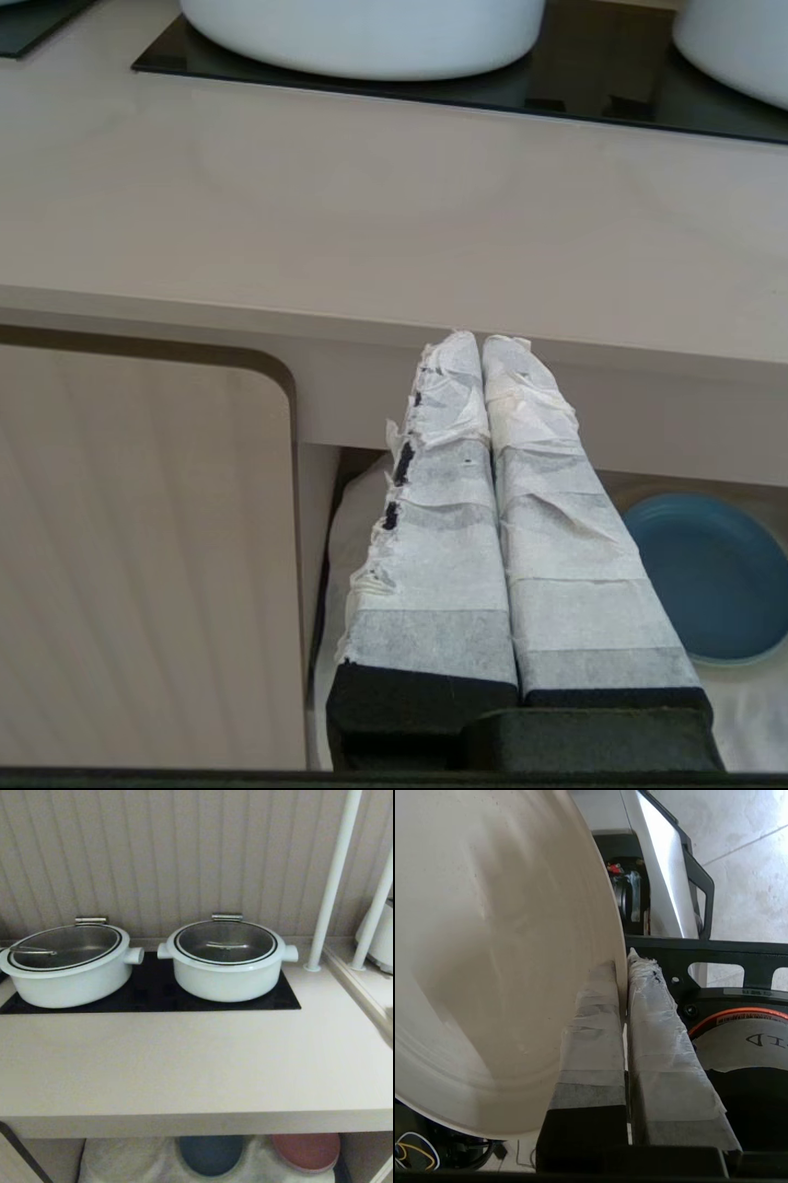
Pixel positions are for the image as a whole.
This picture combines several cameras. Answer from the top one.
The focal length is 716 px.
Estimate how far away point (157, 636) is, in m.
0.544
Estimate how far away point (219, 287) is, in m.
0.351
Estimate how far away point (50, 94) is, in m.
0.485
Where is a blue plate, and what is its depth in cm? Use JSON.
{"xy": [709, 574], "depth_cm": 77.2}
